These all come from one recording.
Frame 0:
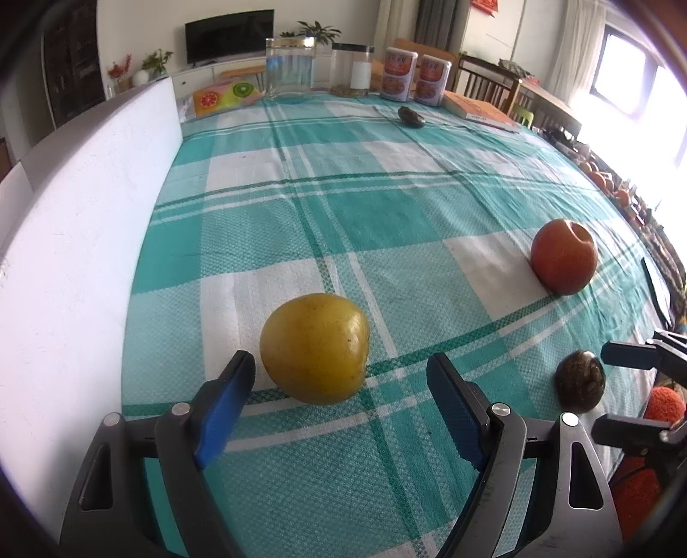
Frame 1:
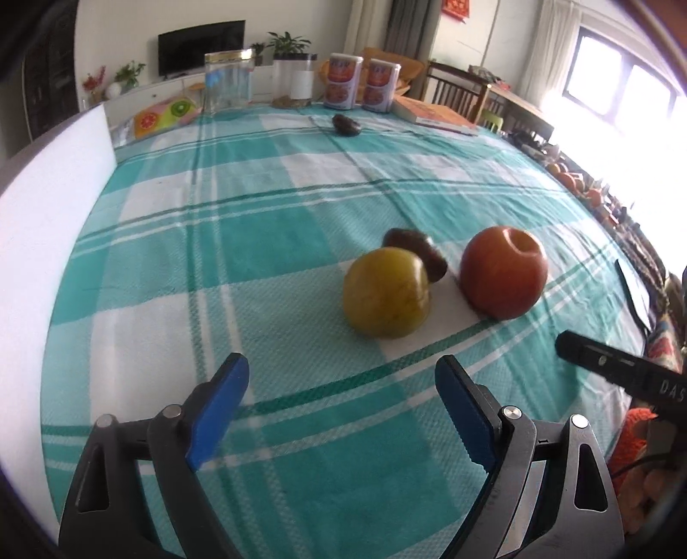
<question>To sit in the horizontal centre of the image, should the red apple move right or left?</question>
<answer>Left.</answer>
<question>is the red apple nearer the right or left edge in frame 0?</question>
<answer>Right.</answer>
